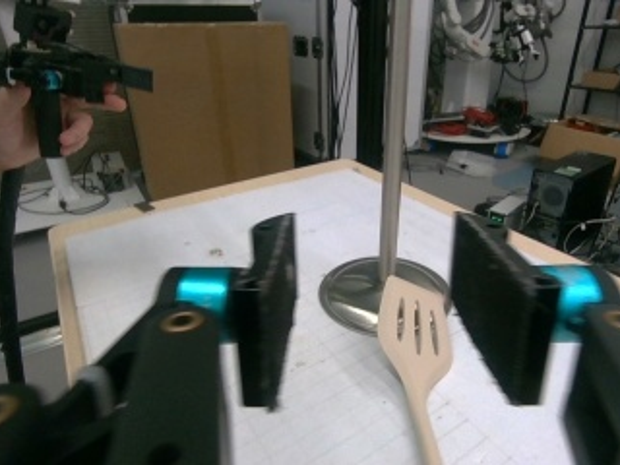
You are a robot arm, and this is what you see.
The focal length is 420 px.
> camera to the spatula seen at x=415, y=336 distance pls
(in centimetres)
37.5 cm.
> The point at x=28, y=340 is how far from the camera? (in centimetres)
145.3 cm.
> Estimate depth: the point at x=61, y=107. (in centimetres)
46.4 cm.
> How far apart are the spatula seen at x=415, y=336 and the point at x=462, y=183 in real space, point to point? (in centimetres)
236.7 cm.
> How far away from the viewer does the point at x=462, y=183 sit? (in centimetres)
255.0 cm.
